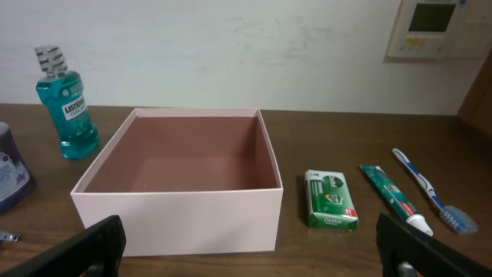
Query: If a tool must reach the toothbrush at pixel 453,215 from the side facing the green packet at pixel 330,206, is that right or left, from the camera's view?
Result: Left.
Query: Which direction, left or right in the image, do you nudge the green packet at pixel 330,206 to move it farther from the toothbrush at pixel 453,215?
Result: Left.
